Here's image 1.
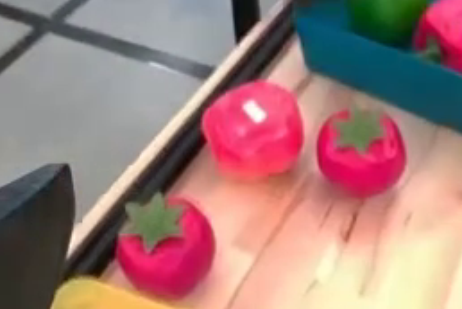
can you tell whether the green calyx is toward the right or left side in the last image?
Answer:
Left
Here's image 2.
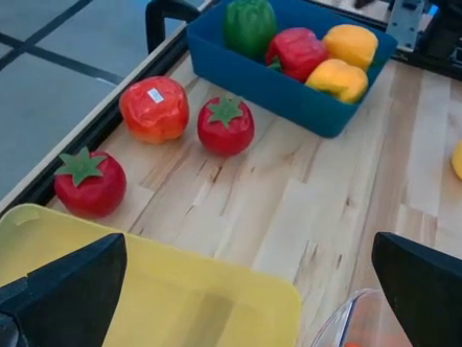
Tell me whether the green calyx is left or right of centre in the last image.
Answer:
Left
